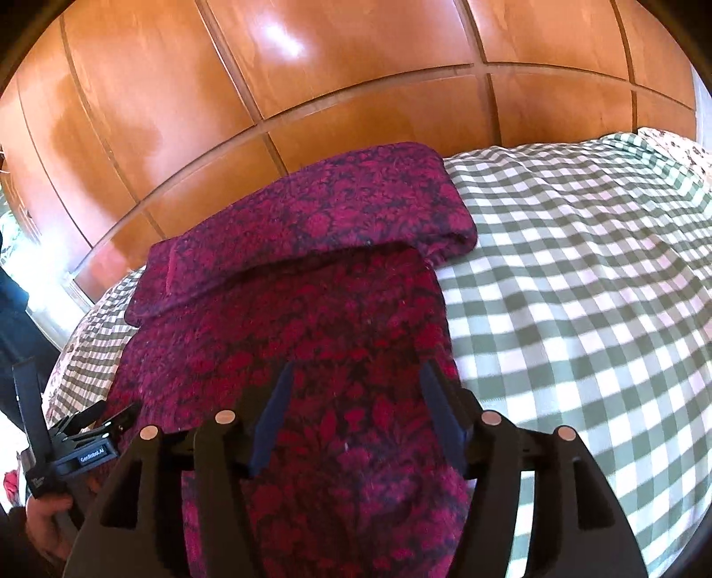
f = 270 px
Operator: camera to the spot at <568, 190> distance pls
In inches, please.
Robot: Approx. 8.7 inches.
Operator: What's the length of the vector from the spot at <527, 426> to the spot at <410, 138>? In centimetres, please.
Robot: Approx. 44.9 centimetres.
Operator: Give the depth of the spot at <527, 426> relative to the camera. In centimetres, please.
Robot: Approx. 10.3 centimetres.
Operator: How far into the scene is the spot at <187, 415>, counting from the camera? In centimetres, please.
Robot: Approx. 15.5 centimetres.
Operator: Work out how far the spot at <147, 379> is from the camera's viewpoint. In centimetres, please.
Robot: Approx. 21.5 centimetres.
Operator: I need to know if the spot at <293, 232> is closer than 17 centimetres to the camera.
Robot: No.
